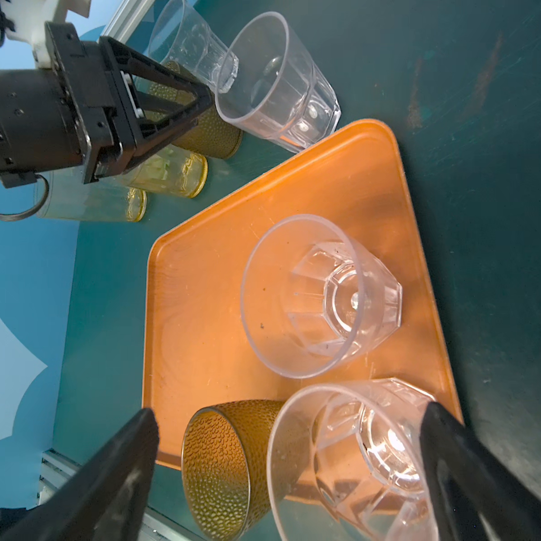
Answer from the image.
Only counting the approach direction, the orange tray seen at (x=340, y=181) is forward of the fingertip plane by 21 centimetres.
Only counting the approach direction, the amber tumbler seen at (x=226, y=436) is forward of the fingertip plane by 7 centimetres.
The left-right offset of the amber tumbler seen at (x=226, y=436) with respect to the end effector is 4 centimetres to the left.
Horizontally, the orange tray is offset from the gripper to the right.
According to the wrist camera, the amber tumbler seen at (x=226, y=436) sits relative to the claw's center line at 11 centimetres down.
